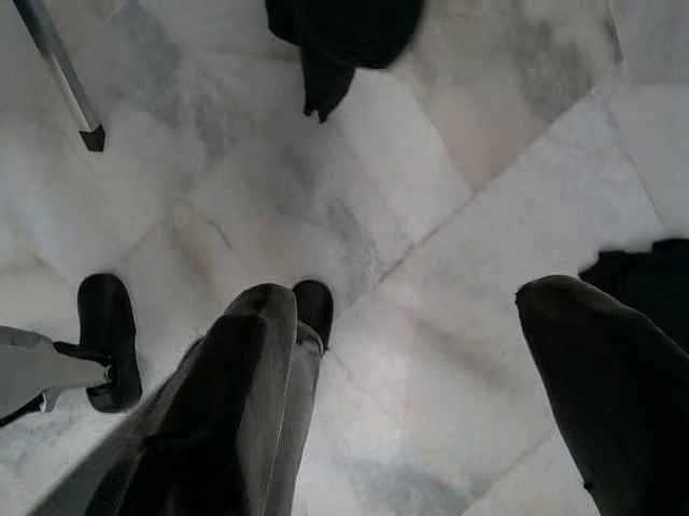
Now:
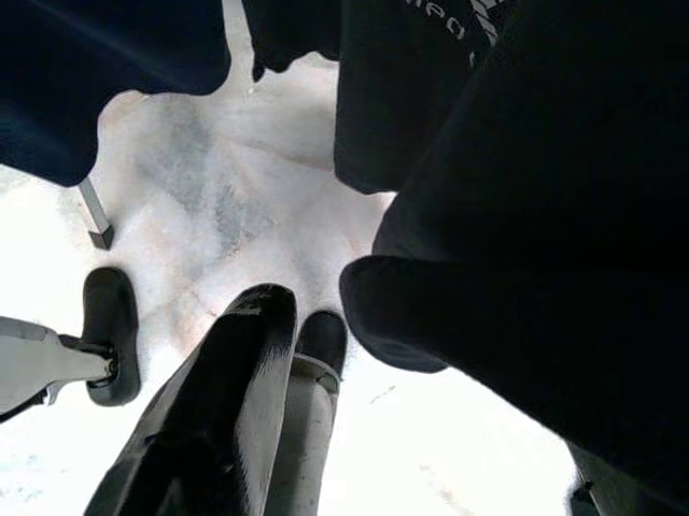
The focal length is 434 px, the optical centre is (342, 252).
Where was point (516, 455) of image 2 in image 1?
hidden
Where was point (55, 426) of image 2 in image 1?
hidden
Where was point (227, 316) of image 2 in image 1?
on the gripper
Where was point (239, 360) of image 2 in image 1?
on the gripper
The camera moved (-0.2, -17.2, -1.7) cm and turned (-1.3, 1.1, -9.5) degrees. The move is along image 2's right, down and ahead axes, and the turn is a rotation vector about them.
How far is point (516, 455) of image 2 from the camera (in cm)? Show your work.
In image 1: hidden, so can't triangulate
Estimated depth ~ 61.8 cm
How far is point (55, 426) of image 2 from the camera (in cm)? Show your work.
In image 1: hidden, so can't triangulate
Estimated depth ~ 61.2 cm
